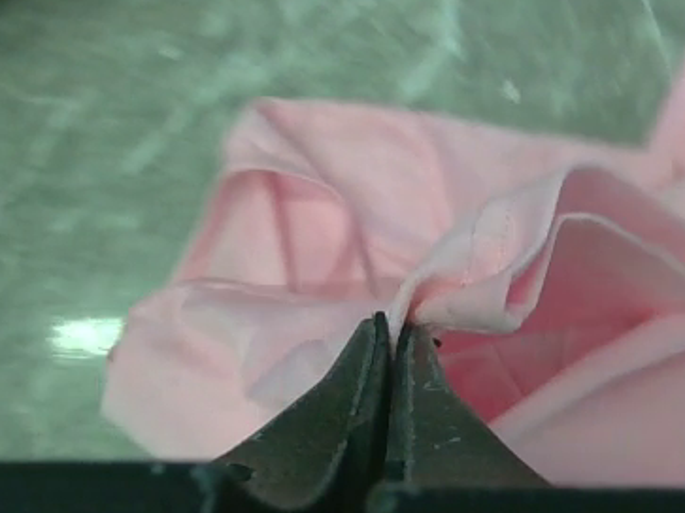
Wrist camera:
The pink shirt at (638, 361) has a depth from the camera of 29.1 cm.
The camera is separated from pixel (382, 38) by 38.9 cm.
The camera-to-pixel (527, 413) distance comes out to 27.9 cm.
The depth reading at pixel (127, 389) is 34.2 cm.
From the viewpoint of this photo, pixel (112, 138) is 38.2 cm away.
